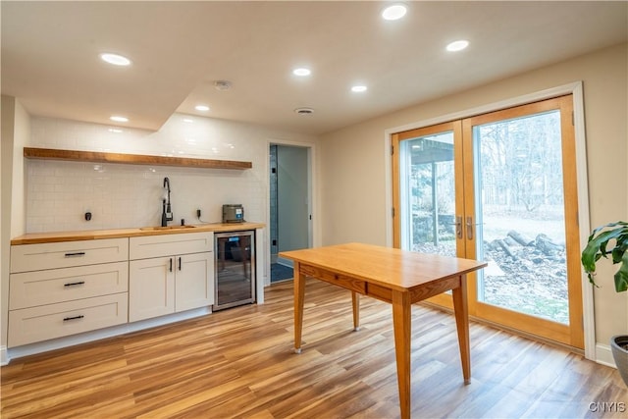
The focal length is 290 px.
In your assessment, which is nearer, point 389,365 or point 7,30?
point 7,30

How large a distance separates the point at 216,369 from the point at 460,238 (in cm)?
261

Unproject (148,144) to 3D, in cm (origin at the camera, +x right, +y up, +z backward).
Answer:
(-196, 77, -347)

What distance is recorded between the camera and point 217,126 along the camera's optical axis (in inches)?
155

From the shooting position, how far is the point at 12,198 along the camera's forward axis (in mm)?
2352

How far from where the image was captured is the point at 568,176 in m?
2.36

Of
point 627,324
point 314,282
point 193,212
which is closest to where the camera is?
point 627,324

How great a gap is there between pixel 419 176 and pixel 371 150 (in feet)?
2.61

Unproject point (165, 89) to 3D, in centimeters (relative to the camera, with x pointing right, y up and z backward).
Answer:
(-117, 94, -232)

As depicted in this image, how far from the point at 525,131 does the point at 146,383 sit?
3.64 metres

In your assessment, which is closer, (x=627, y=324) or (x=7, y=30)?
(x=7, y=30)

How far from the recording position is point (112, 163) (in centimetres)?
325

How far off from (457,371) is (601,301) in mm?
1237

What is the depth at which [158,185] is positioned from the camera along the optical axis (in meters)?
3.52

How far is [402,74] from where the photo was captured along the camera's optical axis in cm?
258

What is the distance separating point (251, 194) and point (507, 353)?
3367mm

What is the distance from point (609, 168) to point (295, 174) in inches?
163

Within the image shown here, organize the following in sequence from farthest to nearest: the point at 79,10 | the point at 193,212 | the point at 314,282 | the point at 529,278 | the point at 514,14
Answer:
the point at 314,282, the point at 193,212, the point at 529,278, the point at 514,14, the point at 79,10

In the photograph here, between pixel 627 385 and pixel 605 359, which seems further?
pixel 605 359

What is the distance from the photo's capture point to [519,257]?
8.99 ft

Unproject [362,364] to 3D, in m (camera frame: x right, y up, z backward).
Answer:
(0.36, -1.16, -2.20)

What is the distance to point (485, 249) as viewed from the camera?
2977 mm

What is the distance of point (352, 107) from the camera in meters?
3.52
